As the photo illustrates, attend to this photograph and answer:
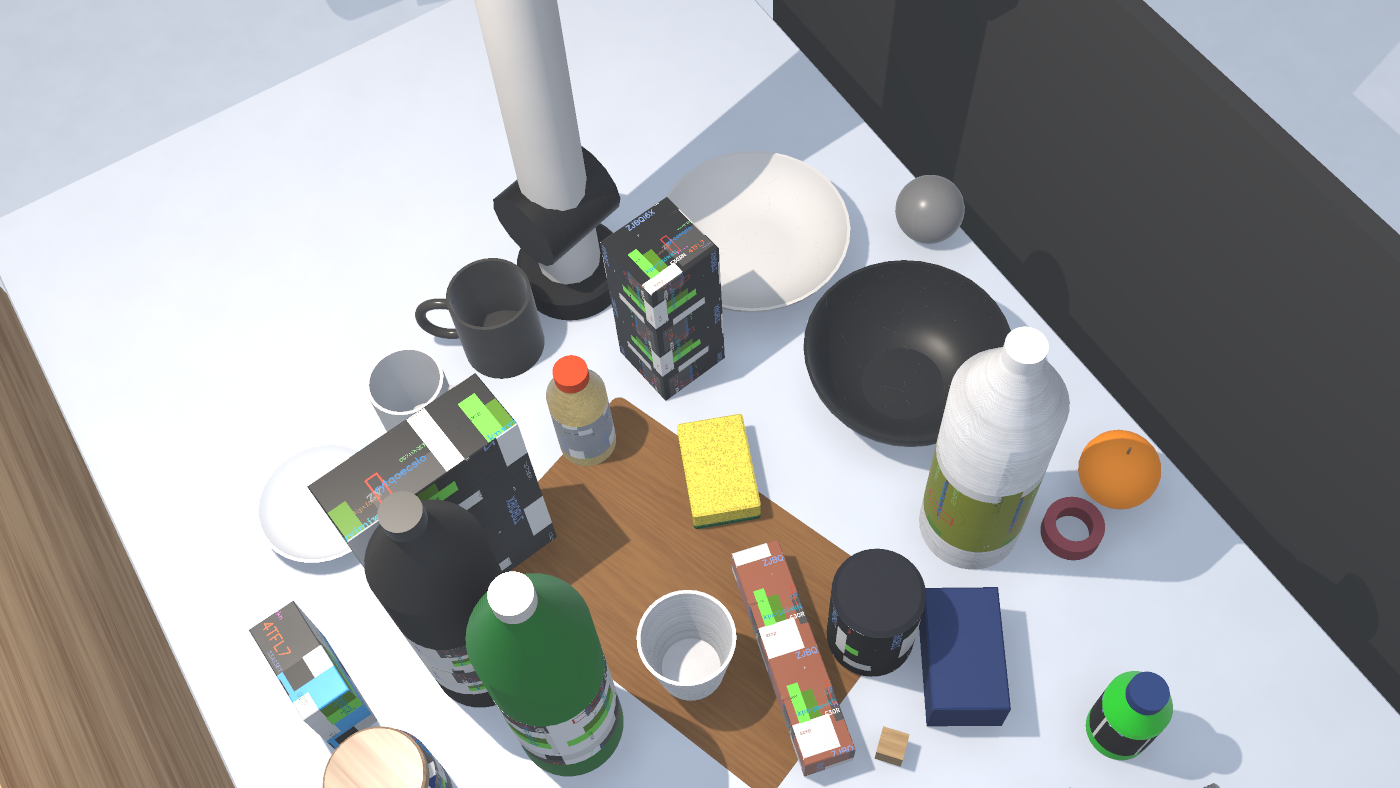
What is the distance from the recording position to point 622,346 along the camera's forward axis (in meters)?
1.308

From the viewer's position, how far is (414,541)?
0.925 metres

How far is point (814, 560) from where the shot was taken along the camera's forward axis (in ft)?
3.995

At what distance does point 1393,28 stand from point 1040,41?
1353mm

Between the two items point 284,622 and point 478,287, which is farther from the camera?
point 478,287

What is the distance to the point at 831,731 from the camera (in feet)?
3.636

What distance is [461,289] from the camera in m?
1.287

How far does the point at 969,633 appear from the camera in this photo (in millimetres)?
1127

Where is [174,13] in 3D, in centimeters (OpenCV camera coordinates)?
(-96.1, -69.6, 253.5)

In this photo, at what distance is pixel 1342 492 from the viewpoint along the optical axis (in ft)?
4.355

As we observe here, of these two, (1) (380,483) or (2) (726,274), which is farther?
(2) (726,274)

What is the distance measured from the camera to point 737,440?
48.97 inches

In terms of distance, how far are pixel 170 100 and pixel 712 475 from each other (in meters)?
1.641

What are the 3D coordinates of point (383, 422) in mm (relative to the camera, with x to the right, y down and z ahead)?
(-279, 25, 1222)

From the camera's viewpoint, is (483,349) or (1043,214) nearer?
(483,349)

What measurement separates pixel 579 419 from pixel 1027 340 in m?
0.408

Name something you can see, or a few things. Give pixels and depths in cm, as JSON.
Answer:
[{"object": "can", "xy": [875, 611], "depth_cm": 107.8}]

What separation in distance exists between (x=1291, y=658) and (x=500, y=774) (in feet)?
2.182
